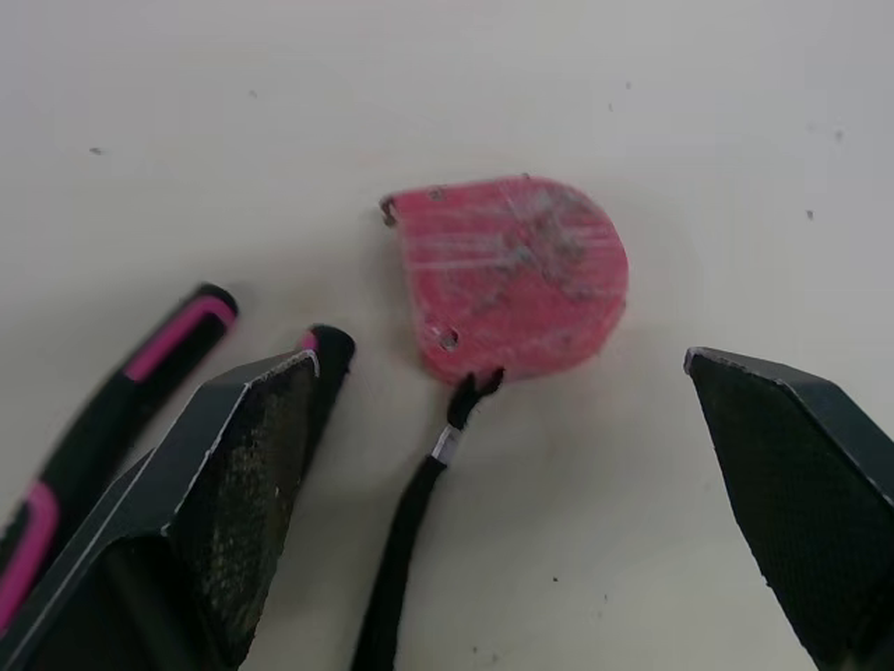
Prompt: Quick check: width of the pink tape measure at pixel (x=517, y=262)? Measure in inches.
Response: Around 2 in, I'd say.

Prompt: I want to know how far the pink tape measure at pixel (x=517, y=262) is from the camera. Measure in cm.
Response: Looks like 14 cm.

